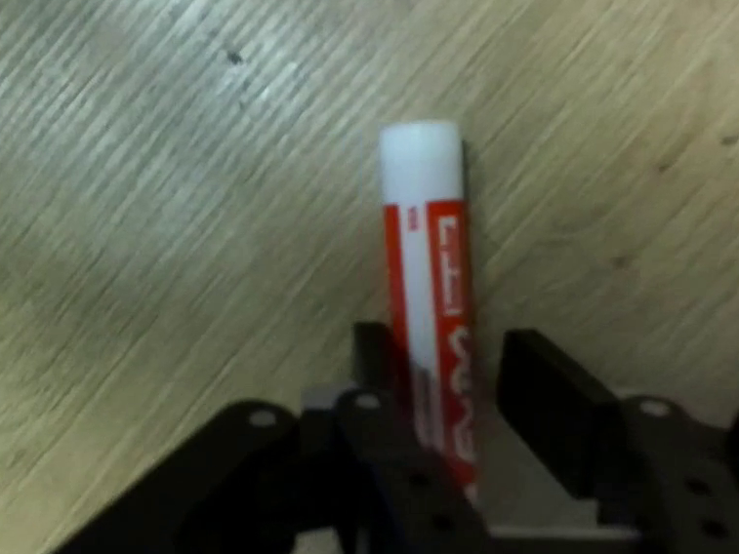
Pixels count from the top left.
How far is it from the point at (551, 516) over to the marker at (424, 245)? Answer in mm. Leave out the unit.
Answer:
73
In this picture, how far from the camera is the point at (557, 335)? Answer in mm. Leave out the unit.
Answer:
172
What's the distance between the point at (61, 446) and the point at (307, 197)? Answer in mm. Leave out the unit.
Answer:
90
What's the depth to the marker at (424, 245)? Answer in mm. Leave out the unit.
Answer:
159
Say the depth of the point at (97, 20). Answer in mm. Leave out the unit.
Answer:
169
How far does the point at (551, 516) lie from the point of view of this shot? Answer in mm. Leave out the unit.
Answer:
175
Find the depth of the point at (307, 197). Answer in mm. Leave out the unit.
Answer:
171
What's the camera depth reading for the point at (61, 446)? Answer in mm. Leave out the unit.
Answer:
176
